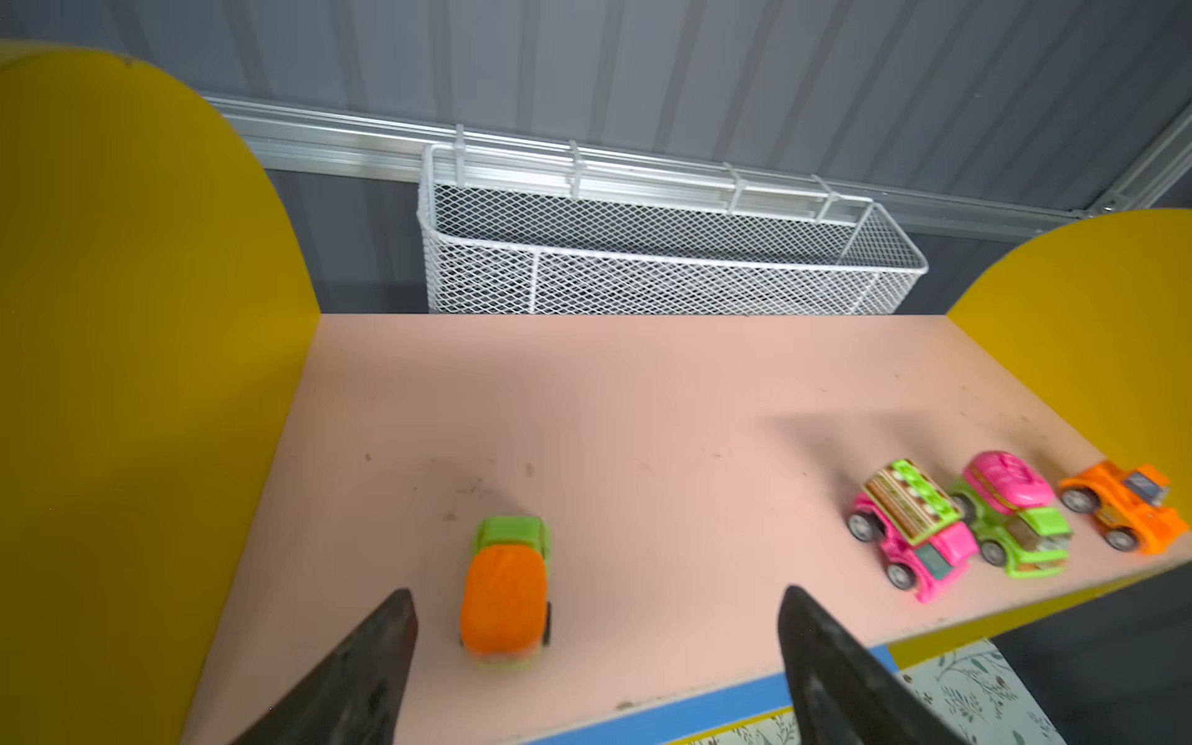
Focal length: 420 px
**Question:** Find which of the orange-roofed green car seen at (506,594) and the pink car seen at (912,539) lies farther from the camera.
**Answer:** pink car

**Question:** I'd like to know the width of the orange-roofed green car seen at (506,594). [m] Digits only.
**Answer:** 0.025

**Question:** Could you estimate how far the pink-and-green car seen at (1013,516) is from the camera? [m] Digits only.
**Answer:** 0.200

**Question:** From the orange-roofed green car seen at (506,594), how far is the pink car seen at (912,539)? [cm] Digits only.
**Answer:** 17.5

